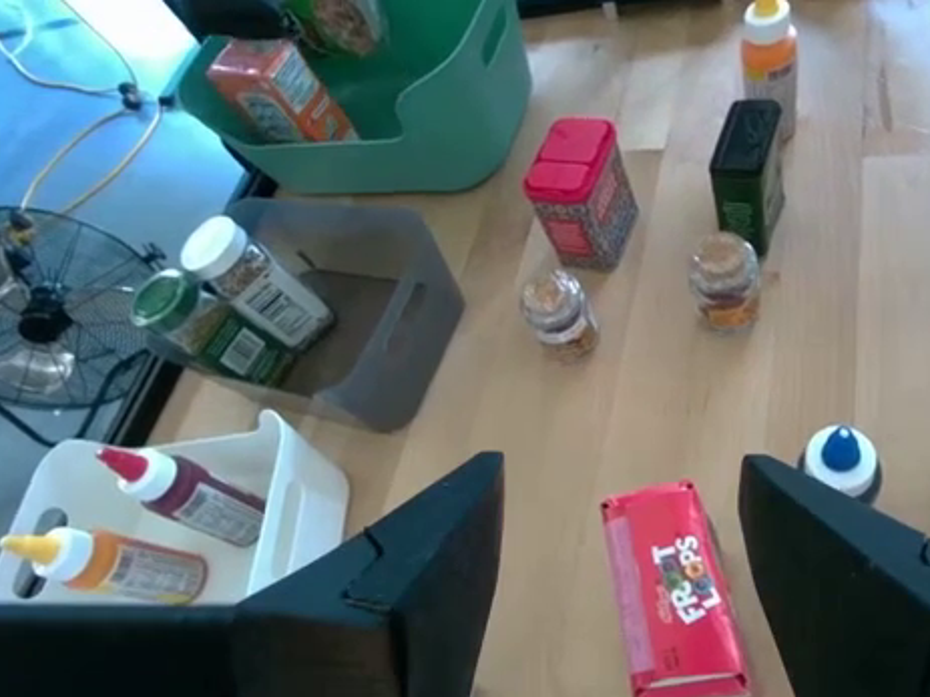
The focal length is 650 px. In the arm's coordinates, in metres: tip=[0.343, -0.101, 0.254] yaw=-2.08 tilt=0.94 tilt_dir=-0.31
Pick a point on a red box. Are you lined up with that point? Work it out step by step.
Red box: at (681, 635)
Where the gripper would land, going straight down: (694, 629)
Error right in the picture ≈ -0.003 m
Error up in the picture ≈ -0.002 m
Picture right, in the arm's axes = (cos(yaw), sin(yaw)) = (cos(-2.08), sin(-2.08)) = (-0.487, -0.873)
Picture up, in the arm's axes = (-sin(yaw), cos(yaw)) = (0.873, -0.487)
Move = error right × picture right + error up × picture up = -0.003 × (-0.487, -0.873) + (-0.002) × (0.873, -0.487) = (0.000, 0.004) m
Goal = tip + move = (0.343, -0.101) + (0.000, 0.004) = (0.343, -0.097) m
Distance to move = √(0.000² + 0.004²) = 0.004 m
Lined up (within 0.02 m)? 0.004 < 0.02, so yes
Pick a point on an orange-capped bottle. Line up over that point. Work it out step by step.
Orange-capped bottle: at (770, 71)
Where the gripper would land, going straight down: (694, 629)
Error right in the picture ≈ 0.082 m
Error up in the picture ≈ 0.345 m
Picture right, in the arm's axes = (cos(yaw), sin(yaw)) = (cos(-2.08), sin(-2.08)) = (-0.487, -0.873)
Picture up, in the arm's axes = (-sin(yaw), cos(yaw)) = (0.873, -0.487)
Move = error right × picture right + error up × picture up = 0.082 × (-0.487, -0.873) + 0.345 × (0.873, -0.487) = (0.261, -0.240) m
Goal = tip + move = (0.343, -0.101) + (0.261, -0.240) = (0.604, -0.341) m
Distance to move = √(0.261² + (-0.240)²) = 0.355 m
Lined up before moving (within 0.02 m)? 0.355 ≥ 0.02, so no
